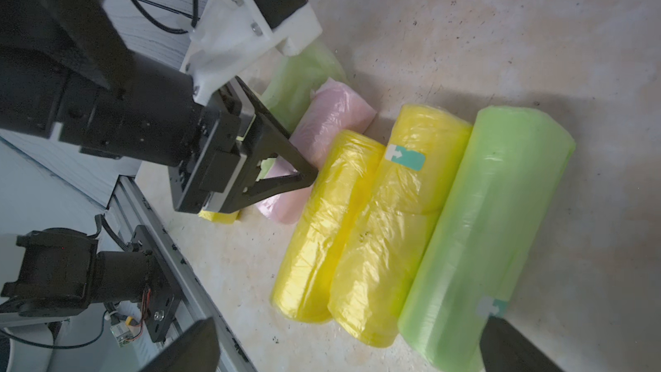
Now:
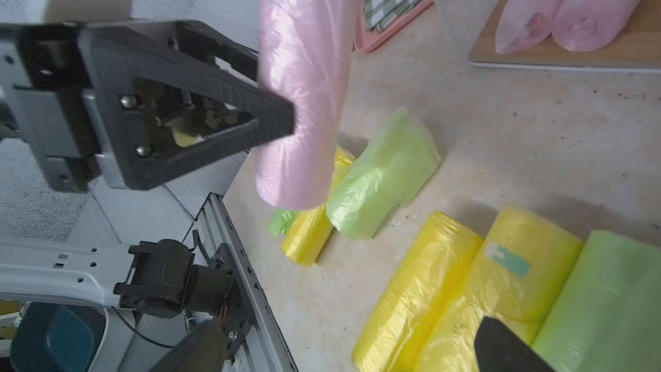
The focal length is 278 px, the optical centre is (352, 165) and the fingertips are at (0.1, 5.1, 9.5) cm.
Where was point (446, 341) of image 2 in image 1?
[355, 252]
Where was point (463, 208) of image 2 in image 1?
[372, 126]
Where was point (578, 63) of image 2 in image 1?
out of view
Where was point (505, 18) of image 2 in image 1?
out of view
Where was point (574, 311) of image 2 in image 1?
[465, 190]
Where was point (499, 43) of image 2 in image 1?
out of view
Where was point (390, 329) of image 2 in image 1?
[303, 257]
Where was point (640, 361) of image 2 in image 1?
[519, 219]
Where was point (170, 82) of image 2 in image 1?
out of view
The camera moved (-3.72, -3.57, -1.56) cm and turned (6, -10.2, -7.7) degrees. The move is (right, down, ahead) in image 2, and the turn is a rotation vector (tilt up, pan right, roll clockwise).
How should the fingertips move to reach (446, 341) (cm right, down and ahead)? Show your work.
Same point in image 1: (355, 252)
Lens distortion: small
Without the rotation = (355, 252) rotated by (-6, 10.2, 7.7) degrees = (392, 290)
Shift in x = 392 - 446 = -54 px
Pixels from centre = 392 - 352 = 40 px
Depth = (focal length * move right - pixels from centre * move ahead) / shift = (278 * (-3.72) - 40 * (-1.56)) / (-54) = (-1034.16 - (-62.4)) / (-54) = -971.76 / (-54) = 18.0 cm
Right of the camera ~ 6.1 cm
Down from the camera ~ 10.6 cm
Offset = (right, down, depth) - fingertips = (6.1, 10.6, 18.0) - (0.1, 5.1, 9.5) = (6.0, 5.5, 8.5) cm
Between the fingers? no
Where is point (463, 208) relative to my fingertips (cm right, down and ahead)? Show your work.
Same point in image 1: (372, 126)
Lens distortion: small, but non-square pixels can throw off triangulation
Depth by eye ~ 25.5 cm
Right of the camera ~ 10.2 cm
Down from the camera ~ 3.6 cm
Offset = (right, down, depth) - fingertips = (10.2, 3.6, 25.5) - (0.1, 5.1, 9.5) = (10.1, -1.5, 16.0) cm
Between the fingers? no
